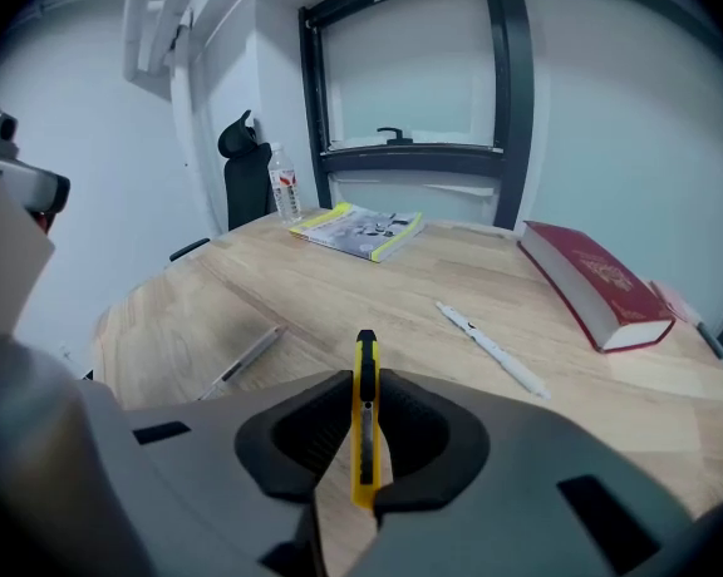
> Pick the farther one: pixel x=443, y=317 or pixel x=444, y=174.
pixel x=444, y=174
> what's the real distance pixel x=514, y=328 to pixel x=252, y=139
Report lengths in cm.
approx. 99.9 centimetres
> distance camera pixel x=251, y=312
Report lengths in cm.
approx. 23.3 centimetres
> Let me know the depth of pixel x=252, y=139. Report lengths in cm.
approx. 58.9 centimetres
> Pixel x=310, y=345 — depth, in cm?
approx. 18.8 centimetres
